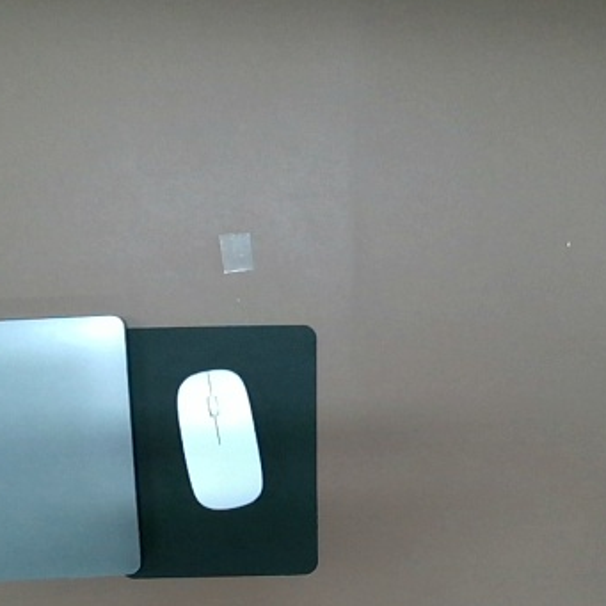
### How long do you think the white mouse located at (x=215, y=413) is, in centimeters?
Looks like 11.1cm.

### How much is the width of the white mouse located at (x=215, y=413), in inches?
My estimate is 2.2in.

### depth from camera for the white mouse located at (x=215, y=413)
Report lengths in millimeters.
537mm from the camera.

